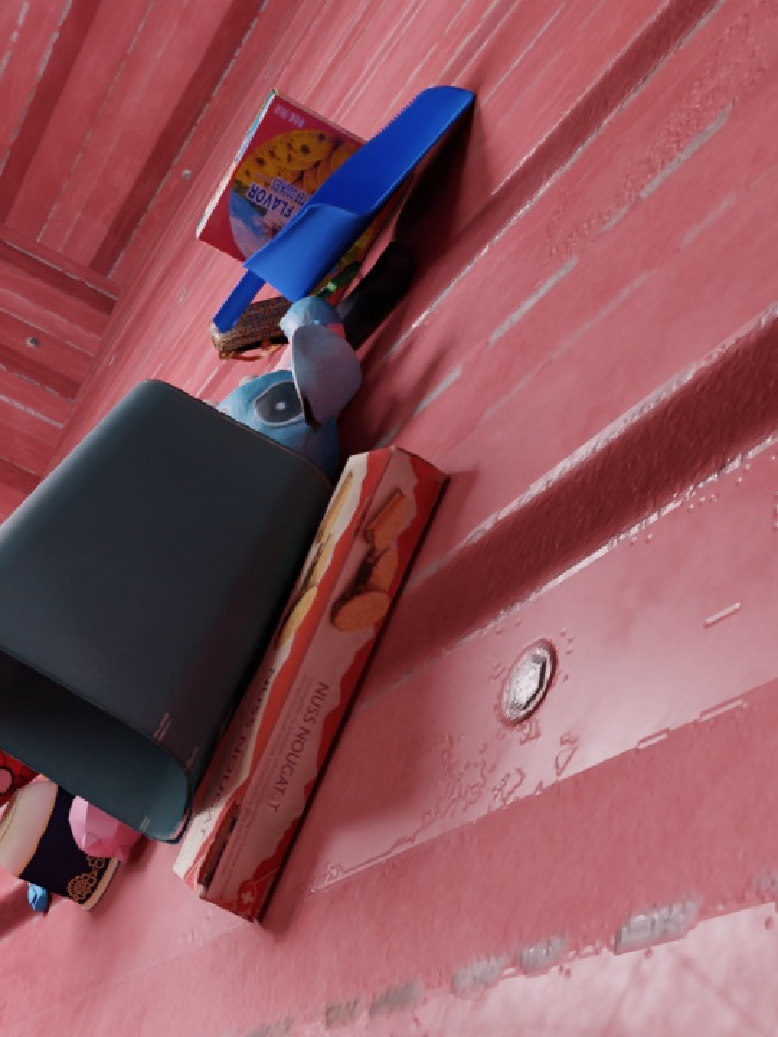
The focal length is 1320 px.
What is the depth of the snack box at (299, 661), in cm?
75.8
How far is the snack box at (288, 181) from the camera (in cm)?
118.2
